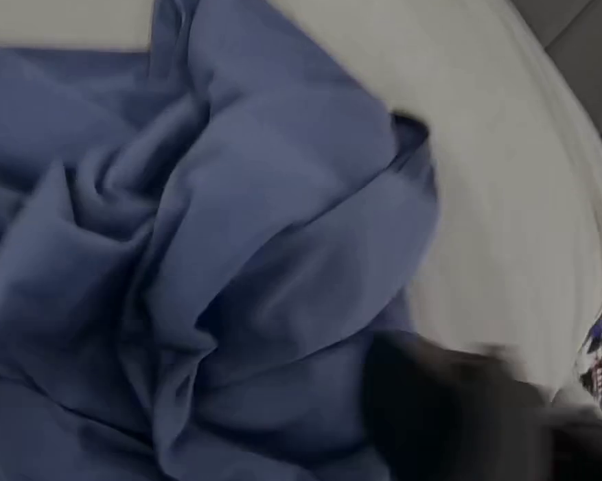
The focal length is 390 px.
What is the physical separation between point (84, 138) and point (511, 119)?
0.472 m

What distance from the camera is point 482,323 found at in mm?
287

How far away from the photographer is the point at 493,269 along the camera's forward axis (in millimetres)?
315

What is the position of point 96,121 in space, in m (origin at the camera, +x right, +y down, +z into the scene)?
(-0.083, -0.047, 0.138)

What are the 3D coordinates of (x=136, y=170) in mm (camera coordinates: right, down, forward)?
(-62, -26, 137)

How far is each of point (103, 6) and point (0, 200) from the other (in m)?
0.159

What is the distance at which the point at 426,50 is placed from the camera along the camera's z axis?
0.386 m

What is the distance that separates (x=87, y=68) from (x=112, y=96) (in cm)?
3.5

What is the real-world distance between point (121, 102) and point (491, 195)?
0.328 meters

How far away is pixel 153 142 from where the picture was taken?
0.471ft

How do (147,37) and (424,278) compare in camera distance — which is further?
(424,278)

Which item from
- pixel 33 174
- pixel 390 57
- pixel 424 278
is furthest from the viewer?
pixel 390 57

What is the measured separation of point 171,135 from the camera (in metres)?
0.150

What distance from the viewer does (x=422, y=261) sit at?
10.59 inches

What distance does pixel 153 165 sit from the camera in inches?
5.66

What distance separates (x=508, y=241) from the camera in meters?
0.343

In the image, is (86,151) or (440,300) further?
(440,300)

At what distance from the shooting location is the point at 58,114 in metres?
0.130

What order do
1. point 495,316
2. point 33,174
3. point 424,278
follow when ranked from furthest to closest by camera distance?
point 495,316 → point 424,278 → point 33,174

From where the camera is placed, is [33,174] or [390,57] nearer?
[33,174]

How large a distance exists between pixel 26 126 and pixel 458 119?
1.210 ft

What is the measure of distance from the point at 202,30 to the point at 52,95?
3.47 inches

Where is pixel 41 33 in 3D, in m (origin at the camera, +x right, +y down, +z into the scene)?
(-0.141, -0.113, 0.161)
